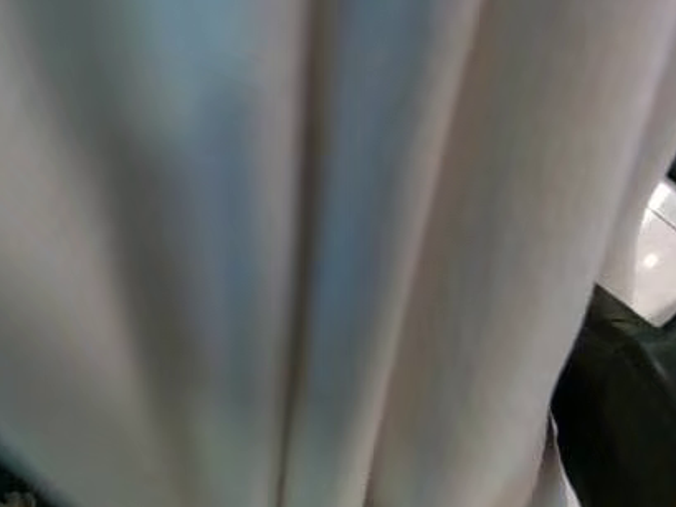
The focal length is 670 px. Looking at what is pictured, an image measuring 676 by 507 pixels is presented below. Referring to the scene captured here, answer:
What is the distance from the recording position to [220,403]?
71 millimetres

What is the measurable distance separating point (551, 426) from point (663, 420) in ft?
0.06

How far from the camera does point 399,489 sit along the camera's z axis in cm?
7.7

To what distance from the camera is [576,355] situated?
81 mm

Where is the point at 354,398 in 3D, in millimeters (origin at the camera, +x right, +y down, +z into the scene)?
(2, 15, 69)

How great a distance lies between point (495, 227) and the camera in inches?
2.51

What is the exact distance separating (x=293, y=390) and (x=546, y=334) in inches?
1.04

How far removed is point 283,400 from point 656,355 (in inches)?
1.59

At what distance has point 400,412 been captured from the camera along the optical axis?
0.07 metres

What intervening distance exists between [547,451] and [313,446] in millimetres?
33

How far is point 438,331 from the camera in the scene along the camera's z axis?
0.07 metres

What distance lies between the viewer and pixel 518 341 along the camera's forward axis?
69 mm

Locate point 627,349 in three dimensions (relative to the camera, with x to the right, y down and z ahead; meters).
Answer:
(0.031, 0.010, 0.076)

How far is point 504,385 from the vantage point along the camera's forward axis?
0.07 m

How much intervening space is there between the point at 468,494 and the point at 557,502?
0.075 feet

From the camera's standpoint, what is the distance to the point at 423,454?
0.245 feet

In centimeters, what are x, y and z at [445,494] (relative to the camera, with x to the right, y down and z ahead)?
(1.2, 2.7, 7.7)
